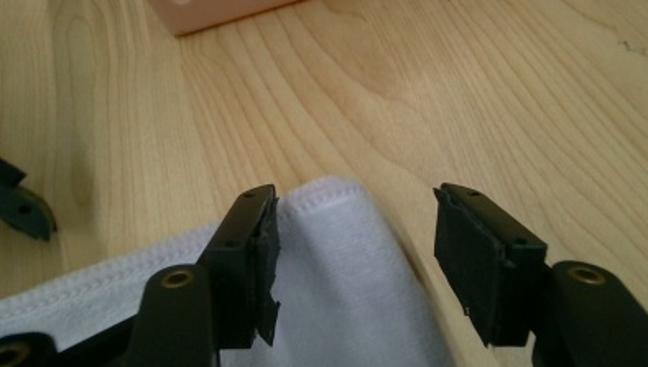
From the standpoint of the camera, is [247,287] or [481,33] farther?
[481,33]

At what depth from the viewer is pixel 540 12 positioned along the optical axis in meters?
0.16

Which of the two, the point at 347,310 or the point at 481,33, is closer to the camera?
the point at 347,310

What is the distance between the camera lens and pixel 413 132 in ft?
0.46

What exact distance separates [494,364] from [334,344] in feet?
0.18

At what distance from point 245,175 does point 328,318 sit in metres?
0.07

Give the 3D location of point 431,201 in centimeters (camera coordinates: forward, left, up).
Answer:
(12.8, -3.9, -0.6)

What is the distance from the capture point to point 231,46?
163 mm

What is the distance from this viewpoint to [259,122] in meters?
0.15

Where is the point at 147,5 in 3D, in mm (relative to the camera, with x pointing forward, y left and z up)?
(176, 87, 88)

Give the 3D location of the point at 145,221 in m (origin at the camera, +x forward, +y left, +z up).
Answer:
(0.132, 0.066, -0.014)

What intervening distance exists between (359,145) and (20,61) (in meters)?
0.16

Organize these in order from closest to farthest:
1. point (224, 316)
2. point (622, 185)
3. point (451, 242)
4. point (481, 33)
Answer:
point (224, 316), point (451, 242), point (622, 185), point (481, 33)

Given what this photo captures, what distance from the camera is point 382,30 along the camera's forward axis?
16.1 cm

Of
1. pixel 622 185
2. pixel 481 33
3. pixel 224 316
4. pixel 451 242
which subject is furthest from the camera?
pixel 481 33

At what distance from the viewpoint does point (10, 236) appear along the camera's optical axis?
133mm

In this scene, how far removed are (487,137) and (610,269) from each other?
0.194ft

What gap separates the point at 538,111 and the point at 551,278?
0.10 meters

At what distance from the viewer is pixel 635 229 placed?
0.12 meters

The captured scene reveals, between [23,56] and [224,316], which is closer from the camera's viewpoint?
[224,316]

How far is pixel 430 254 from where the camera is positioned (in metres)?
0.12

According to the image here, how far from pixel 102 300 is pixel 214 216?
0.150ft

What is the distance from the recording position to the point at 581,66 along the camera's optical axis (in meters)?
0.15
